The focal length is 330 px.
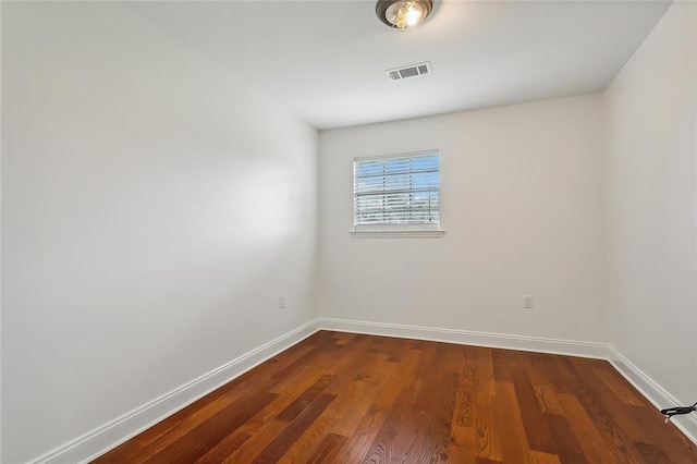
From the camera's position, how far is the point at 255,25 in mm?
1950

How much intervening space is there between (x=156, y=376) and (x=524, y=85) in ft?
11.2

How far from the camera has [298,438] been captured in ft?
5.60

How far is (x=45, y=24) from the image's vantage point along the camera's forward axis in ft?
4.70

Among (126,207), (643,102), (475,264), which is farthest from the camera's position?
(475,264)

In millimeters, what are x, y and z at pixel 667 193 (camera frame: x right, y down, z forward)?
(1862, -226, 1915)

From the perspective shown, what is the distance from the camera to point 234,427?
182 cm

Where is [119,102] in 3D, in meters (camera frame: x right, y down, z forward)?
(-1.21, -0.68, 1.73)

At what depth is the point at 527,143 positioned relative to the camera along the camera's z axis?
122 inches

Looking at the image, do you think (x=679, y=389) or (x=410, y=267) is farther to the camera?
(x=410, y=267)

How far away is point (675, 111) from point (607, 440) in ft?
5.94

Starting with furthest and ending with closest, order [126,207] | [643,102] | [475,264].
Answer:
[475,264] → [643,102] → [126,207]

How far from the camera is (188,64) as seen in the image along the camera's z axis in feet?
7.10

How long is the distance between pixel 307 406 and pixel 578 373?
210 cm

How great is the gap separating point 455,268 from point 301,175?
74.2 inches

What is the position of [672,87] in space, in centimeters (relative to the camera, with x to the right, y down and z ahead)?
(183, -81, 185)

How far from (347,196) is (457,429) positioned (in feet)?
8.45

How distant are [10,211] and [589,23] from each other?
10.1 feet

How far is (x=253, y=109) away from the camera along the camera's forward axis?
2773 mm

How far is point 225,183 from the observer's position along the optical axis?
2475 mm

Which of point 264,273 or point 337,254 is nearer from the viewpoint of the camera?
point 264,273

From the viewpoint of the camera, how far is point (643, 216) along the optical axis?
2.20m

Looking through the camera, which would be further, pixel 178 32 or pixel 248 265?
pixel 248 265
